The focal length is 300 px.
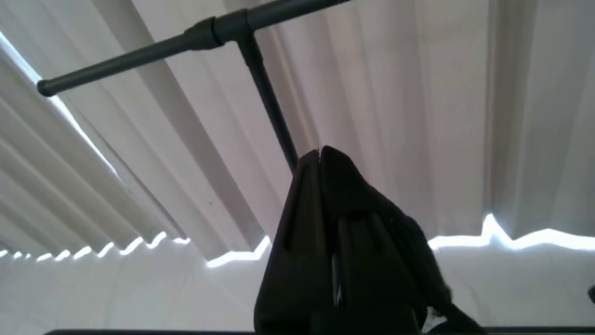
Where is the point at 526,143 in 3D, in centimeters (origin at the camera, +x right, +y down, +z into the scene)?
(69.6, -7.6, 90.2)

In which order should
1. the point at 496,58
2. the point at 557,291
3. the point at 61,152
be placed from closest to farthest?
1. the point at 496,58
2. the point at 557,291
3. the point at 61,152

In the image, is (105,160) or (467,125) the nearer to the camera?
(467,125)

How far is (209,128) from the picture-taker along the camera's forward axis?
1.093 m

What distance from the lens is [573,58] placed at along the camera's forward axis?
74.1 cm

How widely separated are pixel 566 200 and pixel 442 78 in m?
0.630

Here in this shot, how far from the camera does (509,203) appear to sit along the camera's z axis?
1066 millimetres

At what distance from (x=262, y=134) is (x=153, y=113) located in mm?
392

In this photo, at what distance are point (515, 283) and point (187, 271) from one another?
142.8 cm

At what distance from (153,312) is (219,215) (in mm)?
579

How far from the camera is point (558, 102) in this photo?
81.2cm

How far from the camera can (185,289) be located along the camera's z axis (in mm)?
1482

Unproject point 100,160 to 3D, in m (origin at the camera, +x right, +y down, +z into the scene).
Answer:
(-0.888, -0.039, 1.387)

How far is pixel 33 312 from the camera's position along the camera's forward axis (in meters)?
1.678

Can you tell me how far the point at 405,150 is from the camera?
103.1 centimetres

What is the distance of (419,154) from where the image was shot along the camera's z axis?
40.64 inches

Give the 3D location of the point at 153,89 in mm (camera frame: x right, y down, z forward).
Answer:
(-464, -261, 999)

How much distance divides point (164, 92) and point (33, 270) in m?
1.783

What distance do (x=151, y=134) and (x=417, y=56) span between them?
946 mm

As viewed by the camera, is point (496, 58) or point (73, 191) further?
point (73, 191)

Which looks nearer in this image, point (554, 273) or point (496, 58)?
point (496, 58)

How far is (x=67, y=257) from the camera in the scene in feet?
6.281

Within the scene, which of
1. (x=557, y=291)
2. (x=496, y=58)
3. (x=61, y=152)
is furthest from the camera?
(x=61, y=152)
